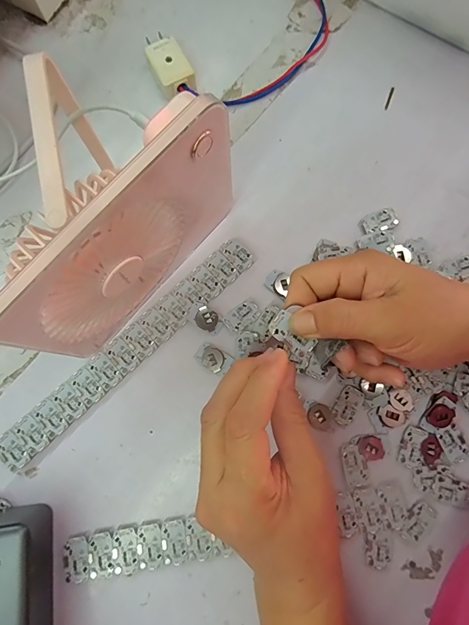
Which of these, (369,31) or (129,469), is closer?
(129,469)

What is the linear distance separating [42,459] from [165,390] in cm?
10.8

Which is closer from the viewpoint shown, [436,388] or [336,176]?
[436,388]

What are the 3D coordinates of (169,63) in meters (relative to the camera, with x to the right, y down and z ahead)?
(-0.059, -0.226, 0.332)

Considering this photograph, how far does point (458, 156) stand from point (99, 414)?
1.264ft

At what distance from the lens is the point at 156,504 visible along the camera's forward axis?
0.919ft

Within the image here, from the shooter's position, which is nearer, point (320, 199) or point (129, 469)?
point (129, 469)

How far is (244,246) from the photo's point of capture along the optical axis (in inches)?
12.42

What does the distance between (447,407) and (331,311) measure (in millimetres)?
153

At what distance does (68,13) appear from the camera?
0.368 m

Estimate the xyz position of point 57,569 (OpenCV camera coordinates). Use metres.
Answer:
(-0.129, 0.188, 0.268)

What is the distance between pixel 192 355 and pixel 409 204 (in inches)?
8.95

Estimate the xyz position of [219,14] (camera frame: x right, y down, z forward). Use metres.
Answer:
(-0.015, -0.298, 0.365)

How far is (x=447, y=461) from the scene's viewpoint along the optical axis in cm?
27.7

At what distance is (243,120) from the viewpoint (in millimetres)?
343

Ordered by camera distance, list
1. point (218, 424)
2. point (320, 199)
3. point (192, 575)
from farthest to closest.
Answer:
1. point (320, 199)
2. point (192, 575)
3. point (218, 424)

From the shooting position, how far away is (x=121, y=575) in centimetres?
26.5

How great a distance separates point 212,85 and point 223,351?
0.255 m

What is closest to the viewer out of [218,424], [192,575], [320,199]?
[218,424]

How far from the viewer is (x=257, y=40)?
1.172ft

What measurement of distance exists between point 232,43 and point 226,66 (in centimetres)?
2.7

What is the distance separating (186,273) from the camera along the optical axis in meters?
0.309

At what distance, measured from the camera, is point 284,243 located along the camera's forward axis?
1.049 feet
